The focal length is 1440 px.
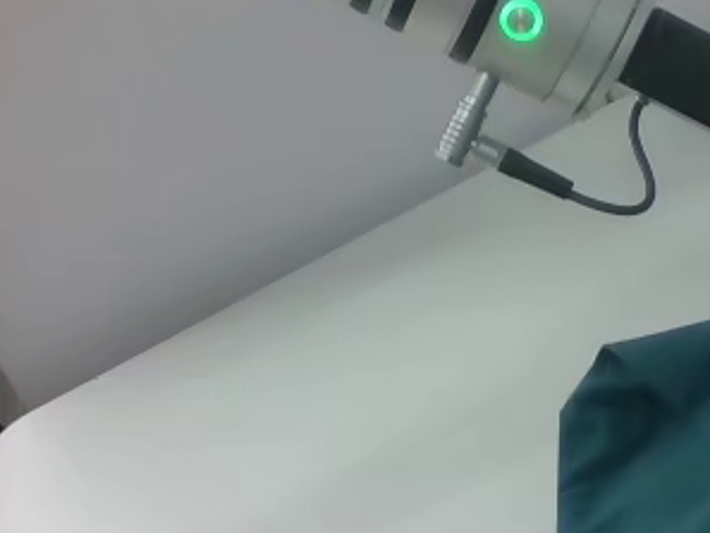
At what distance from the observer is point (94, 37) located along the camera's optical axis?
848 mm

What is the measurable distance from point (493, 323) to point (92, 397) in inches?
10.59

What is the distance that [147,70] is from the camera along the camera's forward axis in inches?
33.92

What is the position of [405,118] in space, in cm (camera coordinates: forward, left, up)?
(91.6, -3.2, 9.3)

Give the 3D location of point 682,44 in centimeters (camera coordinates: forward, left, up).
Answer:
(47.4, -10.8, 7.3)

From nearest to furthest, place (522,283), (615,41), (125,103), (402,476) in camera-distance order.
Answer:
(615,41)
(402,476)
(522,283)
(125,103)

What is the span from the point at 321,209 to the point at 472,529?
40.4 cm

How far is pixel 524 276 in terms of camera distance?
0.737m

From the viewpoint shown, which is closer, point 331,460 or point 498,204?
point 331,460

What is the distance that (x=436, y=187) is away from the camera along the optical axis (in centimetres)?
93.5

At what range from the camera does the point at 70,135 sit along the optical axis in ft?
2.834

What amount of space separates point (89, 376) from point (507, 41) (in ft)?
1.685

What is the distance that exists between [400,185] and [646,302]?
0.308 meters

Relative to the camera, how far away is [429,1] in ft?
1.551

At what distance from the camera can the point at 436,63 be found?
2.987ft

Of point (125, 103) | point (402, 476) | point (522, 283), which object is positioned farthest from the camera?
point (125, 103)

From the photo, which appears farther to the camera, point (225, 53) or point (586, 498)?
point (225, 53)

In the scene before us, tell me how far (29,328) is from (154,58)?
182 millimetres

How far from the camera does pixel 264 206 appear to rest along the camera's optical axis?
2.984 feet

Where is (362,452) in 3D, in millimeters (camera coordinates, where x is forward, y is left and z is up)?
(643, -3, -83)

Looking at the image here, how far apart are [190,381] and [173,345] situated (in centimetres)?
6.8

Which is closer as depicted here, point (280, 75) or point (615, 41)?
point (615, 41)

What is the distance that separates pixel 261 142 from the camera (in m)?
0.895
